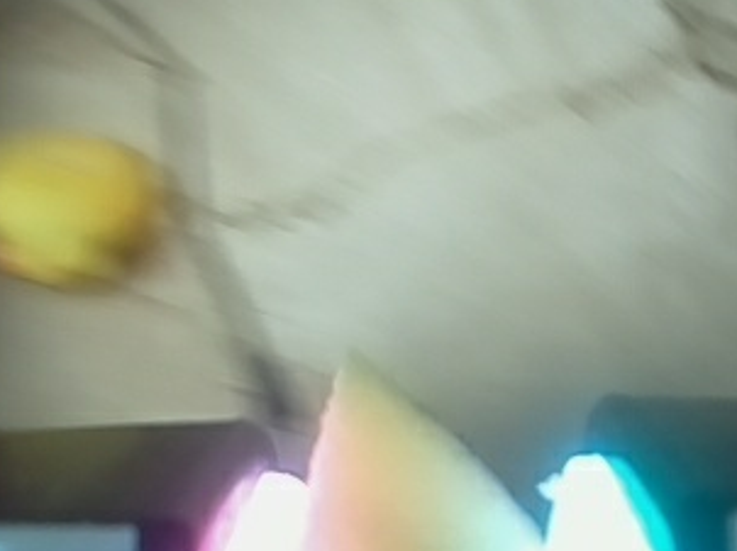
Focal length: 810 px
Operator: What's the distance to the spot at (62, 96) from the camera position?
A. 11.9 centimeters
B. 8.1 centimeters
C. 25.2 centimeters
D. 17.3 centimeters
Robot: D. 17.3 centimeters
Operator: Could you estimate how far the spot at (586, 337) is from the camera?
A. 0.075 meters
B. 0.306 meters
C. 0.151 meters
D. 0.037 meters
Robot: C. 0.151 meters
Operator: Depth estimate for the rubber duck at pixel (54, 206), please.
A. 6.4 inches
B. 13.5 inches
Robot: A. 6.4 inches
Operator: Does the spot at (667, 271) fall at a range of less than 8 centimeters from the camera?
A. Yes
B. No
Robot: B. No
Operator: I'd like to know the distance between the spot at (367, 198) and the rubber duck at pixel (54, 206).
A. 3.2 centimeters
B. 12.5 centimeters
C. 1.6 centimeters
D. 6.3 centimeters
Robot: D. 6.3 centimeters
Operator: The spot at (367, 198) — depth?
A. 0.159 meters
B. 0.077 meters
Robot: A. 0.159 meters
